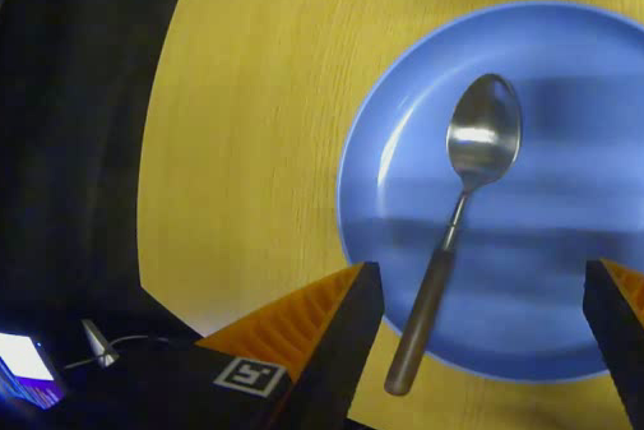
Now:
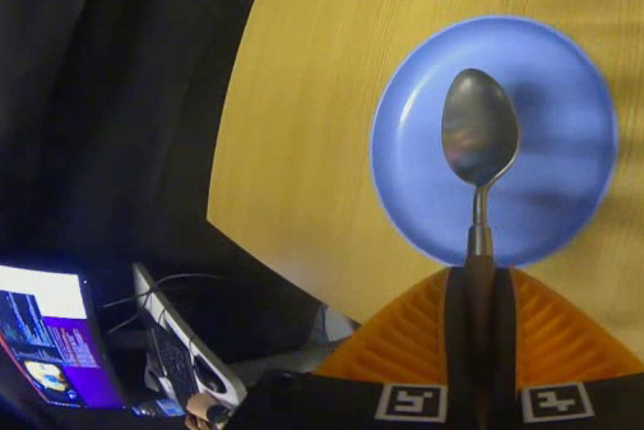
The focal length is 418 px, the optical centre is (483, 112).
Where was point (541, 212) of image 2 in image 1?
hidden
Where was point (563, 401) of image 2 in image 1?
on the gripper
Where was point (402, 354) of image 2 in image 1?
on the gripper
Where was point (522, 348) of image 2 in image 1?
on the gripper
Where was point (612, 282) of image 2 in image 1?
out of view
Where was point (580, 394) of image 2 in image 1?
on the gripper
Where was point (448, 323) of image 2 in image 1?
on the gripper
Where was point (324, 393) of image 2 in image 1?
on the gripper
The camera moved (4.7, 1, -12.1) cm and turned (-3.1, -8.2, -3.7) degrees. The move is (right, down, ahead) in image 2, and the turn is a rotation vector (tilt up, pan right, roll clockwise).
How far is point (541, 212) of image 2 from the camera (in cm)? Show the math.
In image 1: hidden, so can't triangulate
Estimated depth ≈ 29.2 cm
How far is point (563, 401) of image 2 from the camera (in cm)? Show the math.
In image 1: it moves with the camera, so can't triangulate
Estimated depth ≈ 6.1 cm
